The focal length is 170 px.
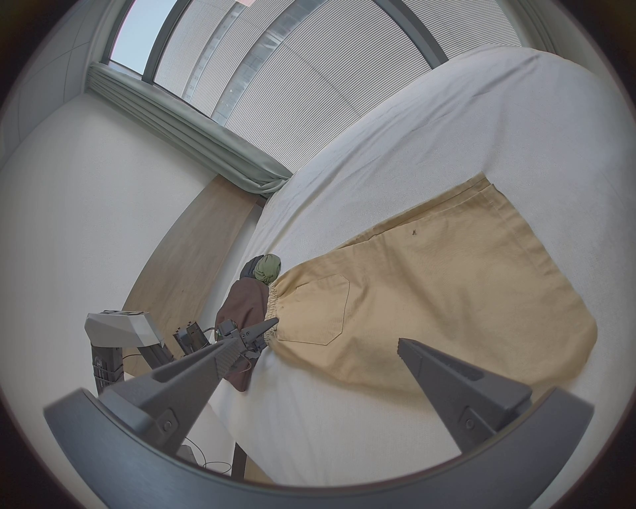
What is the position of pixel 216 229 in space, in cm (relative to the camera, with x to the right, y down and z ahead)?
(-67.3, -17.1, 104.0)

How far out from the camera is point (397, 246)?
0.787ft

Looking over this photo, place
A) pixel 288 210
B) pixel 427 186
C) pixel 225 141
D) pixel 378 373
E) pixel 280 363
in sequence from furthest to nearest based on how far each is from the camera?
pixel 225 141
pixel 288 210
pixel 280 363
pixel 427 186
pixel 378 373

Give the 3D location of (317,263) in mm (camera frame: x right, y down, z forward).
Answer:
(0, 17, 346)

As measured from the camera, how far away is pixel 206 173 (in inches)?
45.11

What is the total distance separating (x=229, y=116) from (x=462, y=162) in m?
1.437

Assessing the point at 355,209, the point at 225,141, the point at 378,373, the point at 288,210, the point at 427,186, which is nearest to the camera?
the point at 378,373

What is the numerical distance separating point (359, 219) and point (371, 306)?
0.655ft

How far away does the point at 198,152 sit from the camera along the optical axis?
1.022 metres

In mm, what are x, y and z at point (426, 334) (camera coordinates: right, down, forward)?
(123, 90, 165)

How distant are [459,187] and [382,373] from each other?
264 millimetres

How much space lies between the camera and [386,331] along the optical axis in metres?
0.187

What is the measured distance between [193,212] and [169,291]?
531 mm

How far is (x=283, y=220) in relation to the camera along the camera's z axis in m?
0.775

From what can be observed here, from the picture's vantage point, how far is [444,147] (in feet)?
0.867

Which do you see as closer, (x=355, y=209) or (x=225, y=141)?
(x=355, y=209)

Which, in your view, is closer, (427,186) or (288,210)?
(427,186)

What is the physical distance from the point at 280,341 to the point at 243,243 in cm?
105.8

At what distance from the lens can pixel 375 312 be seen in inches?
8.65

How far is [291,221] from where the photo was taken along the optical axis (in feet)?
2.174

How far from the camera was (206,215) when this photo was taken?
1.021 m

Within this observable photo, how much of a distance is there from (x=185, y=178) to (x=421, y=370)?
1539mm
